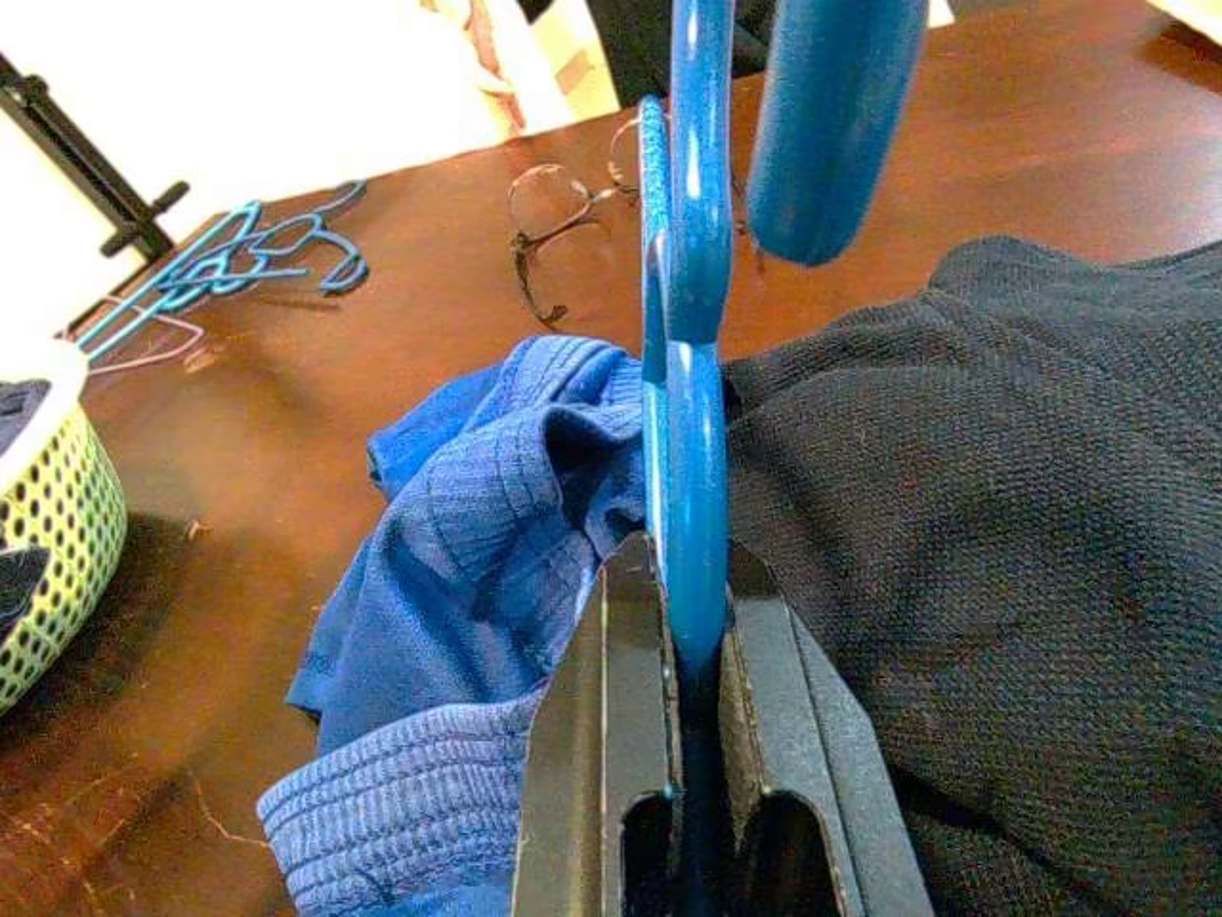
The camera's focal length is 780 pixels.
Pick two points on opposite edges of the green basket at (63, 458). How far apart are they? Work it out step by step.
Real size ≈ 16.6 cm
Edges: (63, 344), (63, 650)
Apparent size = 650 - 344 = 306 px
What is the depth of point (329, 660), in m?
0.288
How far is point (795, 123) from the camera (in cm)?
7.3
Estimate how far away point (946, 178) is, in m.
0.369
